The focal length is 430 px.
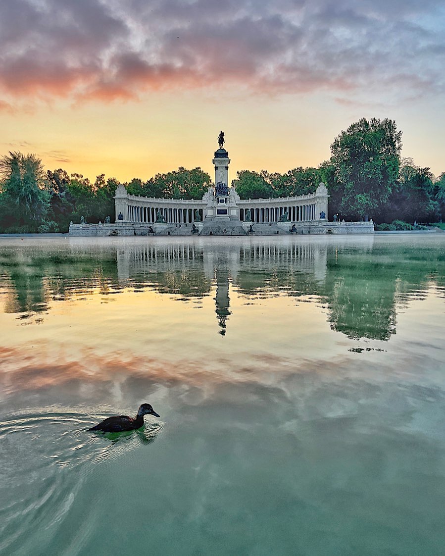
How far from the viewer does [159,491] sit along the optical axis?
3.47m

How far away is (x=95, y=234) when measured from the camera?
72.4m

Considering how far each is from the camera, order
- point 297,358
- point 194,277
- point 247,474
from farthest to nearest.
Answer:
1. point 194,277
2. point 297,358
3. point 247,474

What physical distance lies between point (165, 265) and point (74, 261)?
5.49 metres

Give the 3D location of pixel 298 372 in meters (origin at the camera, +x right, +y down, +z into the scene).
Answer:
(1.04, 1.29, 5.91)

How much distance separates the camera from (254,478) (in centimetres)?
362

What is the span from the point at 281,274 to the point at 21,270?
1114 centimetres

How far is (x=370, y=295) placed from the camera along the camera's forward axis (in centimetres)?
1171

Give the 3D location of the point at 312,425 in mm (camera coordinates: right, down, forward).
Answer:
(928, 1522, 4457)

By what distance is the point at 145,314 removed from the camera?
9586mm

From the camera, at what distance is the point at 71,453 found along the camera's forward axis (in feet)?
13.1

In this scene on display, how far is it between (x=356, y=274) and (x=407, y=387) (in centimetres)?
1123

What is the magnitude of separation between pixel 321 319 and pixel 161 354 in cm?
375

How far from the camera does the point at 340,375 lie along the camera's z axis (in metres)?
5.77

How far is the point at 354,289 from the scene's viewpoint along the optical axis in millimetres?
12727

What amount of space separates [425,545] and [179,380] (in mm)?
3373

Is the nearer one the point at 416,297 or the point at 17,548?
the point at 17,548

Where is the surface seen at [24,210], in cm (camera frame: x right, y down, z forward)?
(-3654, -1248, 7925)

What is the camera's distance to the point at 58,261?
22.6 meters

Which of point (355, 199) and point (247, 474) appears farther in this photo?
point (355, 199)

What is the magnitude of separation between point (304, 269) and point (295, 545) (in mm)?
15305

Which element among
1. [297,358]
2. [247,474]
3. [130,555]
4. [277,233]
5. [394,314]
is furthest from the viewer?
[277,233]

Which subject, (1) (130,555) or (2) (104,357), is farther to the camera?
(2) (104,357)
